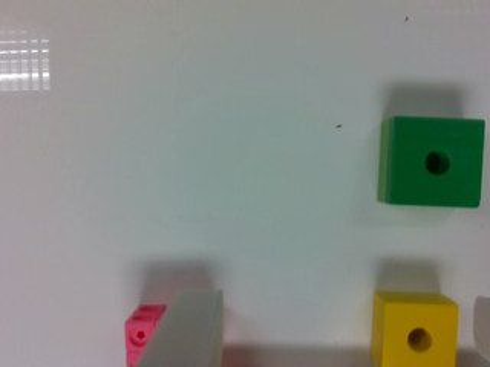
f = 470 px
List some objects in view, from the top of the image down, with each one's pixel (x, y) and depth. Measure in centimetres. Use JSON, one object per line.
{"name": "green cube", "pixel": [423, 161], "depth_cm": 31.3}
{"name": "pink plastic block", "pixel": [140, 326], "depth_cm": 30.7}
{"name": "yellow cube", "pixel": [408, 329], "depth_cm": 31.6}

